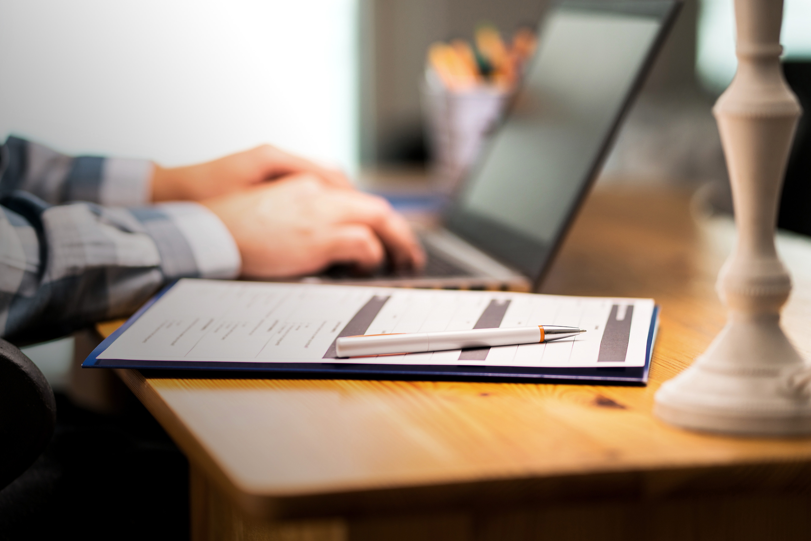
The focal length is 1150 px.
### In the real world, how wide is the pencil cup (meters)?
The span of the pencil cup from edge to edge is 0.069 metres.

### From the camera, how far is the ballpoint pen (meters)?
Seen from the camera, the ballpoint pen lies at a depth of 0.619 metres.

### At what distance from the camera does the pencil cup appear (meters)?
From where the picture was taken, the pencil cup is about 1.236 metres away.

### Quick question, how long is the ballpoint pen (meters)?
In real life, the ballpoint pen is about 0.133 metres long.

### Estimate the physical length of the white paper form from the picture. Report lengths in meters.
The physical length of the white paper form comes to roughly 0.314 metres.

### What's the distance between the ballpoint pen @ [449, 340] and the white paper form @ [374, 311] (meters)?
The direct distance between the ballpoint pen @ [449, 340] and the white paper form @ [374, 311] works out to 0.077 metres.

